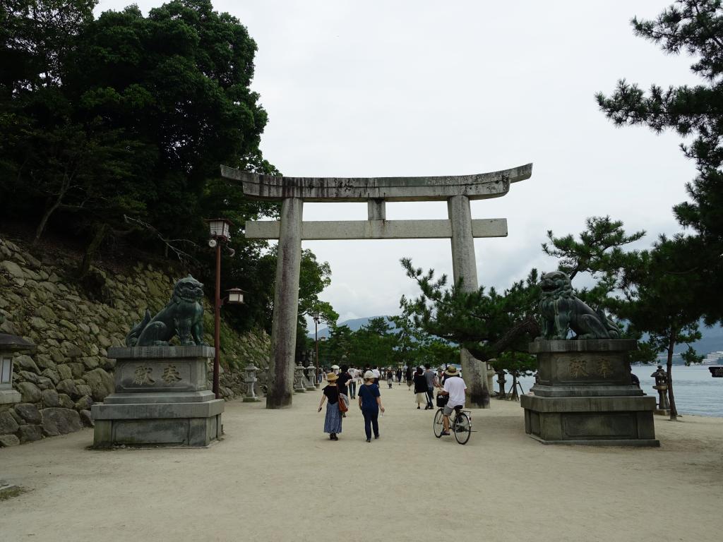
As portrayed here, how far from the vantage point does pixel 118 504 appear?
5.00 m

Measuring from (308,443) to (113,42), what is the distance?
14.3 metres

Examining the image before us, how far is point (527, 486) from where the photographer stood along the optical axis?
224 inches

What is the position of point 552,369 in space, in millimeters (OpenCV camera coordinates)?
(3466, 1788, 8977)

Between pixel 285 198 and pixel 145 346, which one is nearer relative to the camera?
pixel 145 346

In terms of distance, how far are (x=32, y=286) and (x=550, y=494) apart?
40.7 feet

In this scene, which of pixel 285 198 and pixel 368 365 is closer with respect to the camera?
pixel 285 198

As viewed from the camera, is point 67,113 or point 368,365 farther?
point 368,365

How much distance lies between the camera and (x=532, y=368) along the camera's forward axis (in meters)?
21.5

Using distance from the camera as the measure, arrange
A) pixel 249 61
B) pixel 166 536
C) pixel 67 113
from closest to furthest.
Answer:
pixel 166 536 < pixel 67 113 < pixel 249 61

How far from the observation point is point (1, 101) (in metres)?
13.3

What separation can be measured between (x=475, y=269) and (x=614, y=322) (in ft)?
21.4

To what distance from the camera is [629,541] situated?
390 cm

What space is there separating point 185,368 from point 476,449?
5.23 m

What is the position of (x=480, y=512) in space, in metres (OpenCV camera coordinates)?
(1.12, 2.28, 4.66)

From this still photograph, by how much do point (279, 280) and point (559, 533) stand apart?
489 inches

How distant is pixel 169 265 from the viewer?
1952 centimetres

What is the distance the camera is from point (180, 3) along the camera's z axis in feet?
59.7

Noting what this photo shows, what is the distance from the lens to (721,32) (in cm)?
655

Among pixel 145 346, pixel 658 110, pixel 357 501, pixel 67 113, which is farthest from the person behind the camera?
pixel 67 113

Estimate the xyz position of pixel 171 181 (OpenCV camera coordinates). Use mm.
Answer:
(-6643, -3143, 17266)

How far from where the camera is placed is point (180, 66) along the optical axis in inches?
636

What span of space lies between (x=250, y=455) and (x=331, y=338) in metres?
49.3
